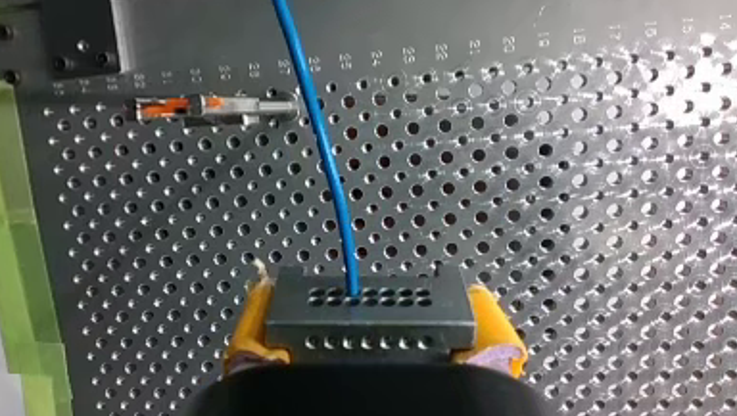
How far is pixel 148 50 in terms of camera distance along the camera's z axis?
1.256 ft

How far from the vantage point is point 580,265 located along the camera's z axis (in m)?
0.370

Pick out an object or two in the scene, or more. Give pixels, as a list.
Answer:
- blue cable (323,138)
- dark grey connector (369,307)

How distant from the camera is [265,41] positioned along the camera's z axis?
0.371 m

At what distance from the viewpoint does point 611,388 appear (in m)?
0.382

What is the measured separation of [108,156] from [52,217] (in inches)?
2.55

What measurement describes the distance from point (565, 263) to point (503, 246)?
1.57 inches

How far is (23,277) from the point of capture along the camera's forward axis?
426mm

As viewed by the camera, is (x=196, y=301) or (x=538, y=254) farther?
(x=196, y=301)

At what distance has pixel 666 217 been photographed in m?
0.358

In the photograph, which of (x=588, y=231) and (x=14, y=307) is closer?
(x=588, y=231)

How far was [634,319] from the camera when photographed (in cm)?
37.2

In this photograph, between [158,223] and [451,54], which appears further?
[158,223]

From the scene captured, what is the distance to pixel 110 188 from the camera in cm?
40.4

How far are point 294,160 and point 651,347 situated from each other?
26.1 centimetres

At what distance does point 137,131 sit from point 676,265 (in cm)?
36.1

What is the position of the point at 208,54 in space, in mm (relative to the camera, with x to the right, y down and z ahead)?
(-104, -100, 378)

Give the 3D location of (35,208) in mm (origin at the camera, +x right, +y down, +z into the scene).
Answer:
(-239, 0, 414)
